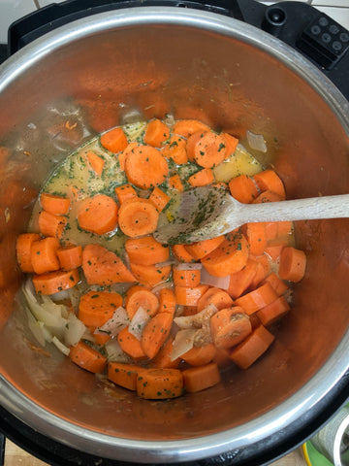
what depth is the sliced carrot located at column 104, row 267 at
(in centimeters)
Estimated at 46.1 cm.

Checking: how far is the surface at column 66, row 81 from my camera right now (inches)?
It's roughly 16.8 in from the lens.

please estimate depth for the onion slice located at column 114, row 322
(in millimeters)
459 mm, roughly.

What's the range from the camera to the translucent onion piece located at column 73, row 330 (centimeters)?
Roughly 45.1 cm from the viewpoint.

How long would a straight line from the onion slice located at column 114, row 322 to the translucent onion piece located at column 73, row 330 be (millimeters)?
Approximately 30 mm.

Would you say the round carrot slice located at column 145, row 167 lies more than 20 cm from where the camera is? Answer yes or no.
yes

